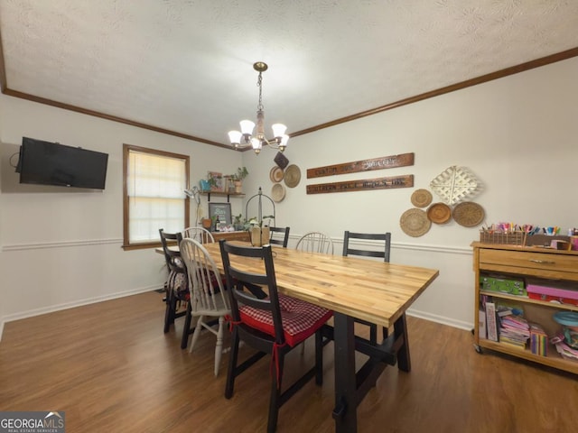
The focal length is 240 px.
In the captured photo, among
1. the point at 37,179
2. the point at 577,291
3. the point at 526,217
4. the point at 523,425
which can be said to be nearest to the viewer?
the point at 523,425

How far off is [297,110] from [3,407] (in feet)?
11.3

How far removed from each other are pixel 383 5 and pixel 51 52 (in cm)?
255

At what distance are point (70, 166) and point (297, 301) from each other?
9.84 feet

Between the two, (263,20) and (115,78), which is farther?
(115,78)

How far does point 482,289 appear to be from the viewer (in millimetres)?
2014

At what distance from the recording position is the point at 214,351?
200 cm

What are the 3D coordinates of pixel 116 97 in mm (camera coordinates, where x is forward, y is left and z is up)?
(2646, 1937, 1337)

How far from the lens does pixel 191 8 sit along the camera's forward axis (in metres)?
1.49

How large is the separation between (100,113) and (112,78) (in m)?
1.06

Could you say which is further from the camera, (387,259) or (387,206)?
(387,206)

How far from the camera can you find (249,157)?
182 inches

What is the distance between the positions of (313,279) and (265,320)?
363 mm

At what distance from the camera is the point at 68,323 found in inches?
96.6

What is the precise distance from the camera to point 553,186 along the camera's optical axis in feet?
6.47

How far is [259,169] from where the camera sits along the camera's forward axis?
4426 millimetres

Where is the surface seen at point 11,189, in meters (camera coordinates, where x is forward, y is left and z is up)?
(2.51, 2.96, 0.28)

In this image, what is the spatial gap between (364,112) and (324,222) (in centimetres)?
156

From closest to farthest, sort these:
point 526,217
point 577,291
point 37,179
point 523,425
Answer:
point 523,425 < point 577,291 < point 526,217 < point 37,179

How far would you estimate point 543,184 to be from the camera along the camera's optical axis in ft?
6.59

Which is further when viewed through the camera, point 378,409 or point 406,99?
point 406,99

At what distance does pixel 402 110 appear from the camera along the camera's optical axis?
108 inches

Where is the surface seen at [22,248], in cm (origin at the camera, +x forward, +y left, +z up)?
(257, 292, -35)
